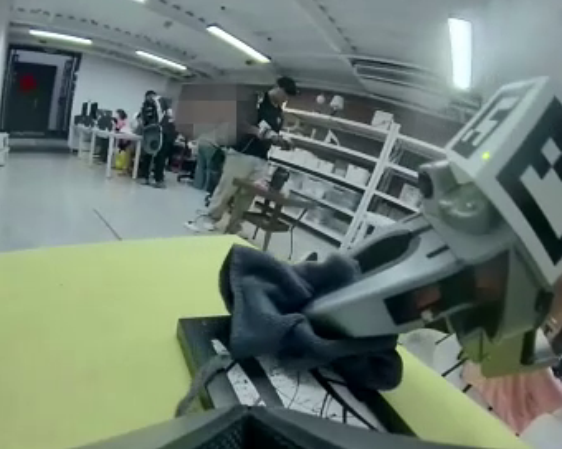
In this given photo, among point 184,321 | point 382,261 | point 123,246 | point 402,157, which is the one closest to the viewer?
point 184,321

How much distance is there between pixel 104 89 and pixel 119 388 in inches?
272.28

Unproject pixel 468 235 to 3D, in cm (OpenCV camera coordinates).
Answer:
(10.0, 0.1, 12.2)

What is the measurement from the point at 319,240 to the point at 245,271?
4063mm

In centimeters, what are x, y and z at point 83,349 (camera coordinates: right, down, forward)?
(-11.6, 6.9, 10.5)

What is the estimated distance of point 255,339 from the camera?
0.145 m

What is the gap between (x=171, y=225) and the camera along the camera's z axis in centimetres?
254.7

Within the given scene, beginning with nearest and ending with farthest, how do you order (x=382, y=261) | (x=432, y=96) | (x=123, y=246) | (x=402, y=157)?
(x=382, y=261) < (x=123, y=246) < (x=432, y=96) < (x=402, y=157)

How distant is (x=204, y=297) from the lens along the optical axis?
0.205m

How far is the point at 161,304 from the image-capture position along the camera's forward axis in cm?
17.4

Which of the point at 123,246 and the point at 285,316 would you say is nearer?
the point at 285,316

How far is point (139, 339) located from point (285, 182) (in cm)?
240.2

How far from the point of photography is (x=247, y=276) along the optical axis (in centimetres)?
15.9

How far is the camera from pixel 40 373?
0.251 feet

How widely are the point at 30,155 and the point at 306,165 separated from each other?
5.814 meters

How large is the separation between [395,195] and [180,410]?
4332 mm

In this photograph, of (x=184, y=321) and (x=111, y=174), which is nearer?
(x=184, y=321)

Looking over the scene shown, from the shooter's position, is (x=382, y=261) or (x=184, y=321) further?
(x=382, y=261)

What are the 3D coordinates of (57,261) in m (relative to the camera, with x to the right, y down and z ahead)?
(-0.199, 0.023, 0.169)

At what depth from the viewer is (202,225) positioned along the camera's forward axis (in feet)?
8.936

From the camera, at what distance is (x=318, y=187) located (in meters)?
4.158

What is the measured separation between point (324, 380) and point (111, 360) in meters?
0.141

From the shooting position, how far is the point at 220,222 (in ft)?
8.996
